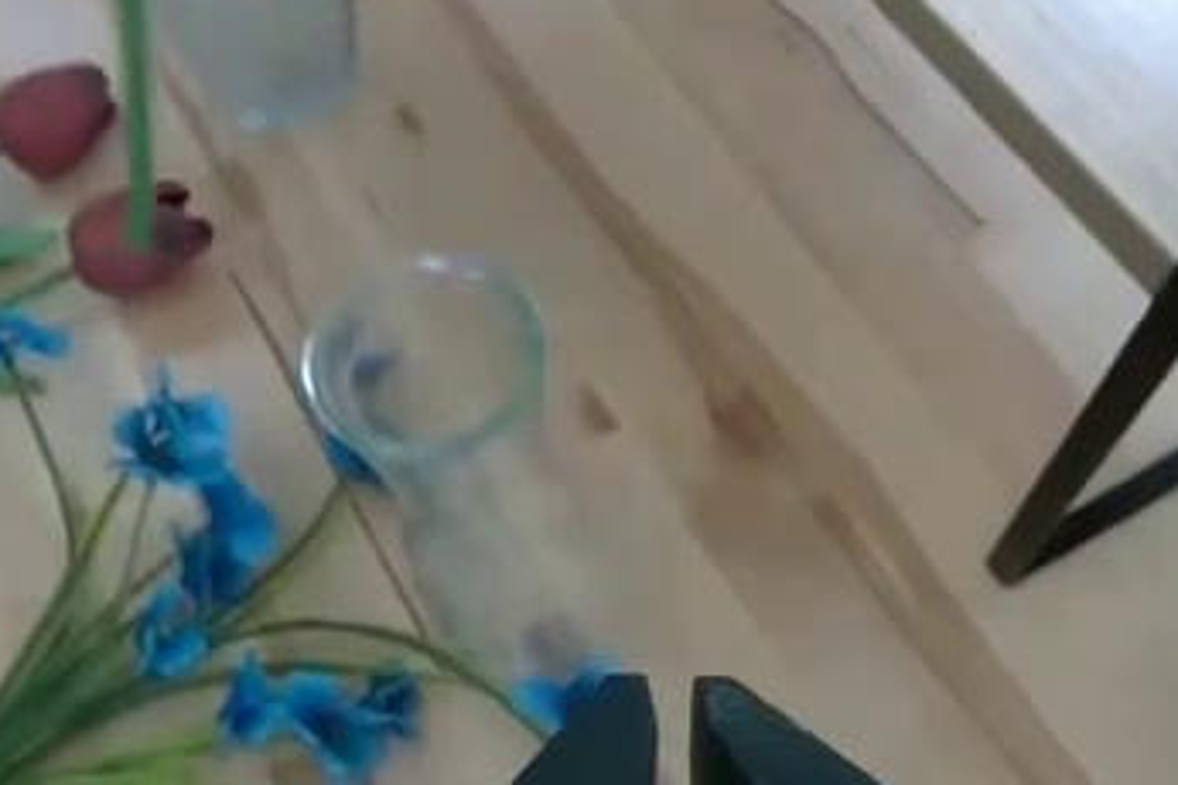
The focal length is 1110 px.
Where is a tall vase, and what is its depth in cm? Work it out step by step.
Pixel: (257, 8)
Opposite edges: (169, 35), (356, 35)
Apparent span = 356 - 169 = 187 px
Actual span ≈ 6.1 cm
Distance = focal length · actual span / apparent span = 1110 · 6.1 / 187 = 36.2 cm
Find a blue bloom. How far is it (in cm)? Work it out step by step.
Pixel: (172, 431)
Opposite edges: (117, 424), (227, 424)
Apparent span = 227 - 117 = 110 px
Actual span ≈ 2.9 cm
Distance = focal length · actual span / apparent span = 1110 · 2.9 / 110 = 29.3 cm
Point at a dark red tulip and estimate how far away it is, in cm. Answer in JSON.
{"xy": [52, 110], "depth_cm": 39.6}
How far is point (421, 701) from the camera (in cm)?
32.5
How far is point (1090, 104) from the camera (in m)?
0.21
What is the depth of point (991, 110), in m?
0.22
